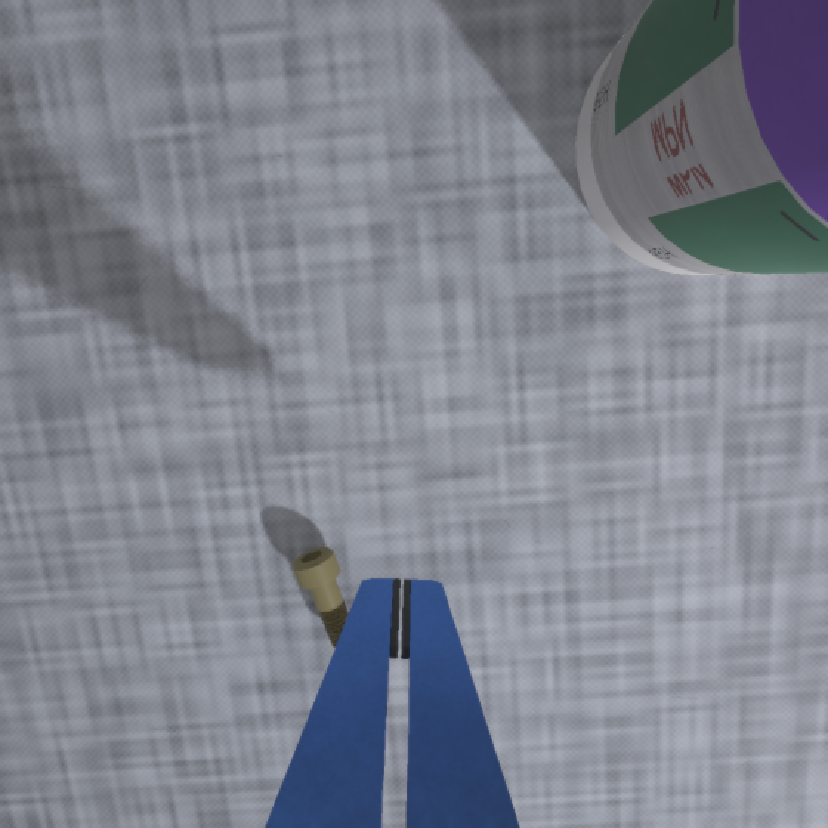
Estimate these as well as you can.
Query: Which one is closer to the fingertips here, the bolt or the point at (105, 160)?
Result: The bolt.
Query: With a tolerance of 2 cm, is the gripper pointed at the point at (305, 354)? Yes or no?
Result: No.
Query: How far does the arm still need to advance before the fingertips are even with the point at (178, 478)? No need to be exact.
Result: 4 cm.
